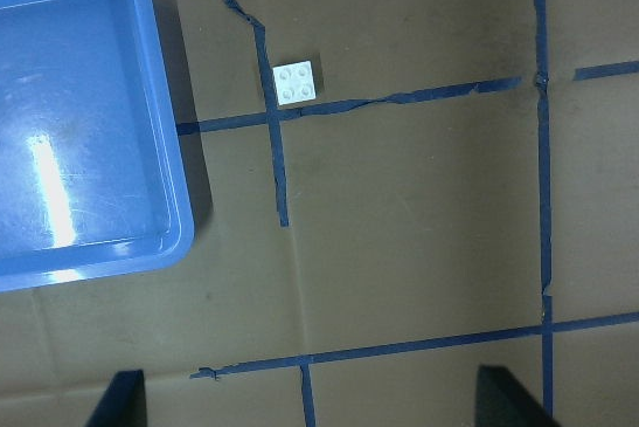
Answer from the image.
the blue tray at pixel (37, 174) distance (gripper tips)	15.8 inches.
